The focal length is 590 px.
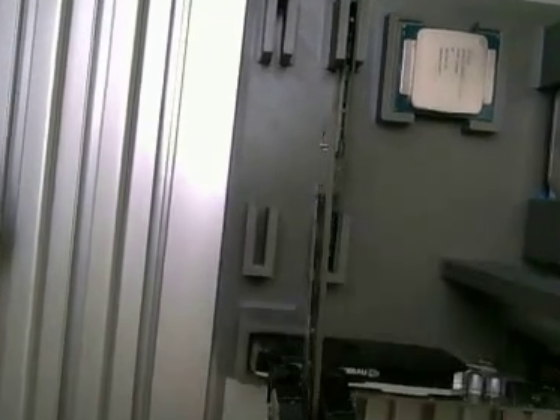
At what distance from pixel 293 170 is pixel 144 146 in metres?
0.079

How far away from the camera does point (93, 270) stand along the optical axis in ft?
1.010

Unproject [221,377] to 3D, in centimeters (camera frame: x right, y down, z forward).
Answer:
(-3.2, 9.1, 31.9)

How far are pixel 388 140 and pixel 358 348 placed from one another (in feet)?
0.371

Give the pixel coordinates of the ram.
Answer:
[319,224]

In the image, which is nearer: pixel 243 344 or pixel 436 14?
pixel 243 344

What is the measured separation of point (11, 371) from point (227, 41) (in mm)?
209

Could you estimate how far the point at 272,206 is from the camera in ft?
0.955

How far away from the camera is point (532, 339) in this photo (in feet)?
1.041

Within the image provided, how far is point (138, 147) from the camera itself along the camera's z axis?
309 millimetres

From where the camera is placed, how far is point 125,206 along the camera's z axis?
0.309m

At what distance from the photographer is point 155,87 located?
1.016 feet

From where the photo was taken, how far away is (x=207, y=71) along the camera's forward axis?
312mm

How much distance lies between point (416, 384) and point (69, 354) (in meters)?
0.179

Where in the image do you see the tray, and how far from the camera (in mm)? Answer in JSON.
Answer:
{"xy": [455, 224], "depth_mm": 320}

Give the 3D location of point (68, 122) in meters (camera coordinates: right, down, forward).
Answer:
(-0.111, -0.046, 0.305)

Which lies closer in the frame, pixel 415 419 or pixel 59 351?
pixel 59 351

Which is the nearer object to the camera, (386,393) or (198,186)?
(386,393)

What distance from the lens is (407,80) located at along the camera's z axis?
0.998 feet
